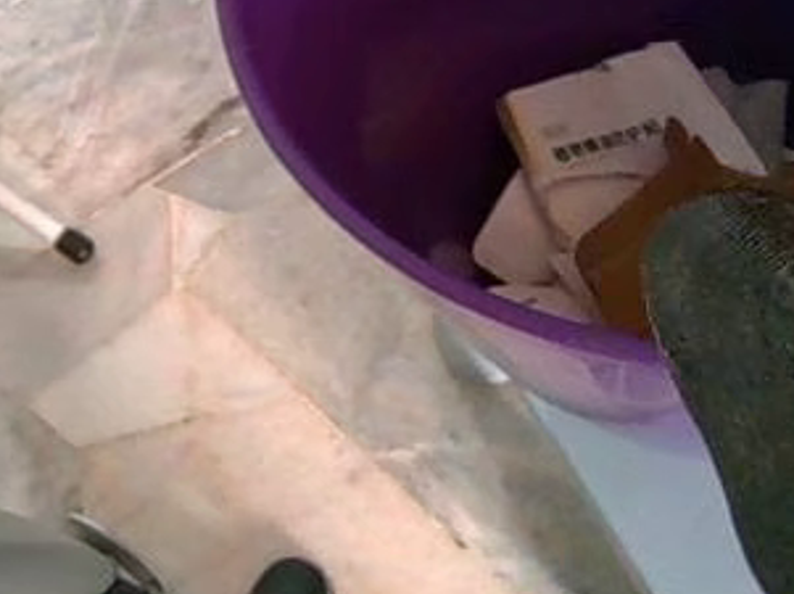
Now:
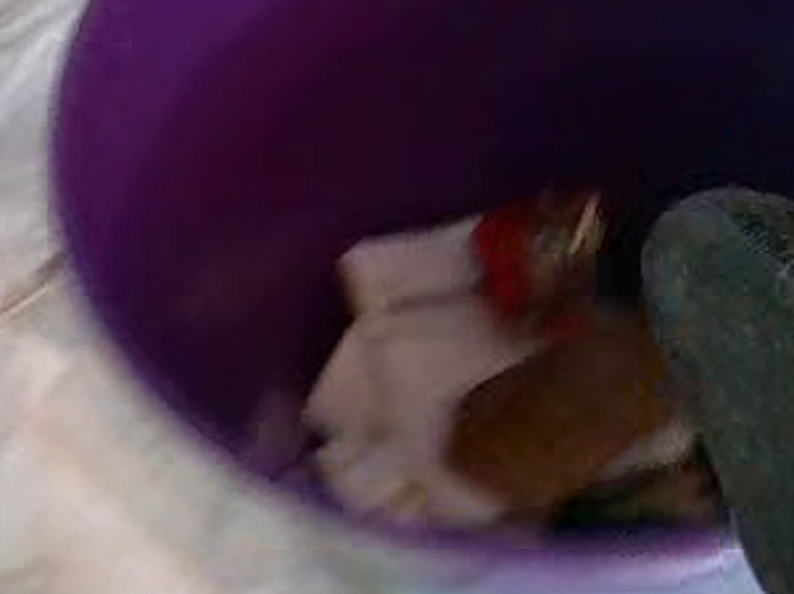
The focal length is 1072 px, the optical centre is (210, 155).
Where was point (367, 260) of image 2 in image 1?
[531, 105]
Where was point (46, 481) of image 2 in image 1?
[197, 338]
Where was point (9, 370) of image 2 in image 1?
[158, 234]
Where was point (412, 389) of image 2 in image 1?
[583, 234]
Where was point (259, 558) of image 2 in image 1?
[410, 415]
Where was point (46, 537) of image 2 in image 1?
[198, 390]
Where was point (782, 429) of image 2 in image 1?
on the gripper
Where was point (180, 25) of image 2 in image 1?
out of view
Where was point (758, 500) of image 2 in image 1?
on the gripper
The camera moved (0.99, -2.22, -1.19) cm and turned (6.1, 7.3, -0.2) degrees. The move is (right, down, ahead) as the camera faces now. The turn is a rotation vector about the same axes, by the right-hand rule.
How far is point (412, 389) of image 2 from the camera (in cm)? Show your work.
In image 1: (583, 234)
Lens distortion: small
Without the rotation = (583, 234) rotated by (-6.1, -7.3, 0.2) degrees = (439, 346)
Disparity in y = 346 - 389 = -43 px
Pixels from centre = 346 - 155 = 191 px
Depth = (focal length * move down - pixels from centre * move ahead) / disparity = (1072 * (-2.22) - 191 * (-1.19)) / (-43) = (-2379.84 - (-227.29)) / (-43) = -2152.55 / (-43) = 50.1 cm
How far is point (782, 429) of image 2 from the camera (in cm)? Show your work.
In image 1: it moves with the camera, so can't triangulate
Depth by eye: about 8.1 cm
